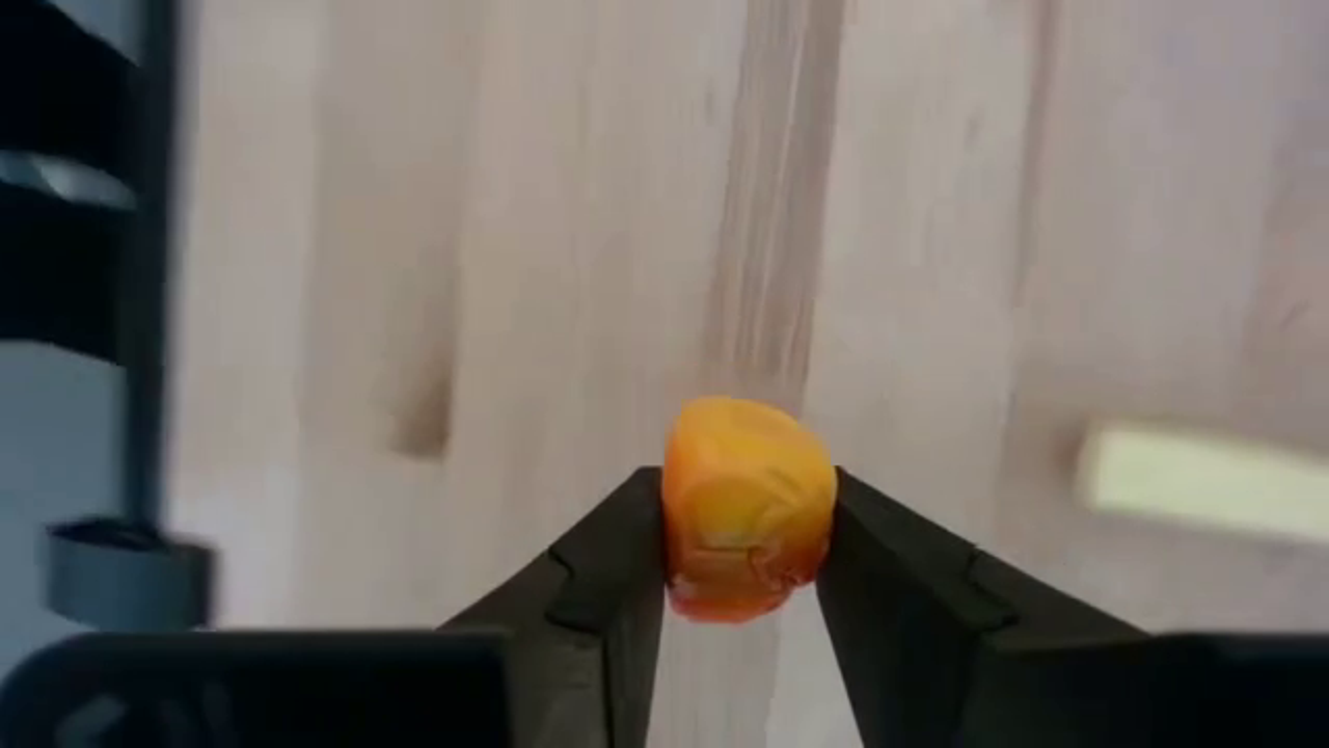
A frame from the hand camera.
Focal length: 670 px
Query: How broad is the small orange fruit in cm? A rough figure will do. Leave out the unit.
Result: 2
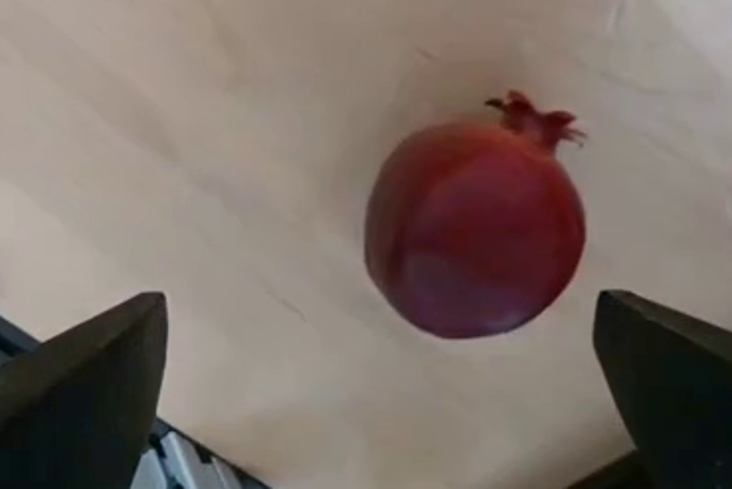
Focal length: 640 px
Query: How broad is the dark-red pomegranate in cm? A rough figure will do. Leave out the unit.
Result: 4
